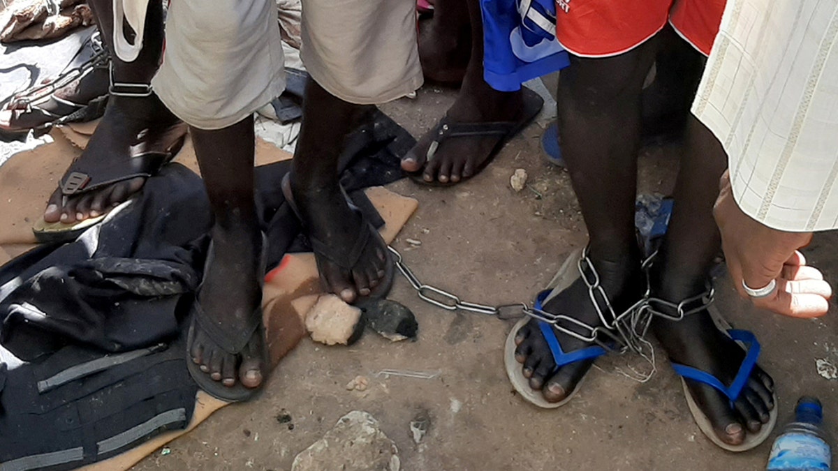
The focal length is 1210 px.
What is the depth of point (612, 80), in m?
1.353
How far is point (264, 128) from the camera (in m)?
1.911
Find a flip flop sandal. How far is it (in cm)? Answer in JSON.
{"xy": [228, 342], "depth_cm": 154.5}
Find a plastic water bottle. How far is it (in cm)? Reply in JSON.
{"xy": [802, 441], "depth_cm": 145.5}
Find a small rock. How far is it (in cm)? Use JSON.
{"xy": [351, 447], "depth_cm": 144.7}
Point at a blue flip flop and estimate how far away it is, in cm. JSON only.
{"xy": [728, 390], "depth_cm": 149.3}
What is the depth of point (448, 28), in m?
1.949
